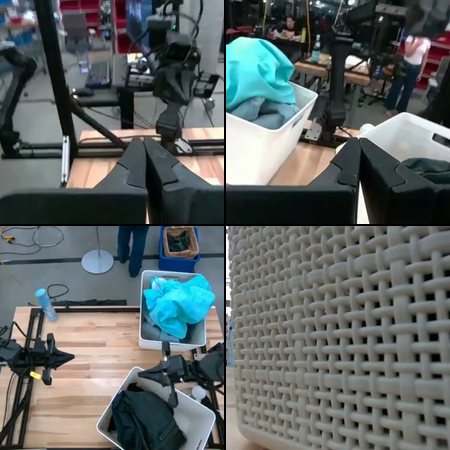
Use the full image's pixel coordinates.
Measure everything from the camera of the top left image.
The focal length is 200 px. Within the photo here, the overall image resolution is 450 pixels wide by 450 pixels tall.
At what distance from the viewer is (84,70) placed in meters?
1.486

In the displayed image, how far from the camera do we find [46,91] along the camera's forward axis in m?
3.614

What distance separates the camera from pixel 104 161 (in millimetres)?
751

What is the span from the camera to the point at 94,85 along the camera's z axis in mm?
1185

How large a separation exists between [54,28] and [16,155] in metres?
0.507

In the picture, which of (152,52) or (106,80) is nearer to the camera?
(152,52)

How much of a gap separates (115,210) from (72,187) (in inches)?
26.69

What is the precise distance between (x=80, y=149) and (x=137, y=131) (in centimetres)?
26.4

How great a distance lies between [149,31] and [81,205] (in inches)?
17.51

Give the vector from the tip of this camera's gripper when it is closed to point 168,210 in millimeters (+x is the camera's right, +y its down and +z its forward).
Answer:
(3, 11, -48)

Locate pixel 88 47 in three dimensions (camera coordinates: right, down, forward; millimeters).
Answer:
(-467, -1280, 3998)

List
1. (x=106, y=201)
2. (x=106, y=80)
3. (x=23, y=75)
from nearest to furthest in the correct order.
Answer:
(x=106, y=201)
(x=23, y=75)
(x=106, y=80)

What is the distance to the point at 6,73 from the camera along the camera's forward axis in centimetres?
326.8

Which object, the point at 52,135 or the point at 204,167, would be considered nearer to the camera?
the point at 204,167

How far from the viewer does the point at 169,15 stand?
414mm

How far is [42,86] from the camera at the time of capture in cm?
378.9

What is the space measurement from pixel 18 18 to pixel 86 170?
4.213m

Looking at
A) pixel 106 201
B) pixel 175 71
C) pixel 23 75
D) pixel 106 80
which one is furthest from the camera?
pixel 106 80

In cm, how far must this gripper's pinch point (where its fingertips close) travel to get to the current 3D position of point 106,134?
62.4

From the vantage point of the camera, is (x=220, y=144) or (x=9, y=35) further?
(x=9, y=35)

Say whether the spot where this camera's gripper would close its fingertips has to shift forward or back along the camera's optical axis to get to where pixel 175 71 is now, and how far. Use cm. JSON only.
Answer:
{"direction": "forward", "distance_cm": 25.4}

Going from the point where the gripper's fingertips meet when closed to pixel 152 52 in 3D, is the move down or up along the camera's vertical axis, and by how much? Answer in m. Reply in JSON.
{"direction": "up", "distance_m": 0.140}

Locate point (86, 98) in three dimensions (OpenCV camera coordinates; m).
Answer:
(-0.137, -0.075, 1.092)

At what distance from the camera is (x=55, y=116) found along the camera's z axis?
284.5 centimetres

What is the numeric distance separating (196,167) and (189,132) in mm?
201

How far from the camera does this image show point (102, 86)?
1.176 metres

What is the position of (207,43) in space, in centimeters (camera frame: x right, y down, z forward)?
(105.9, -75.5, 218.9)
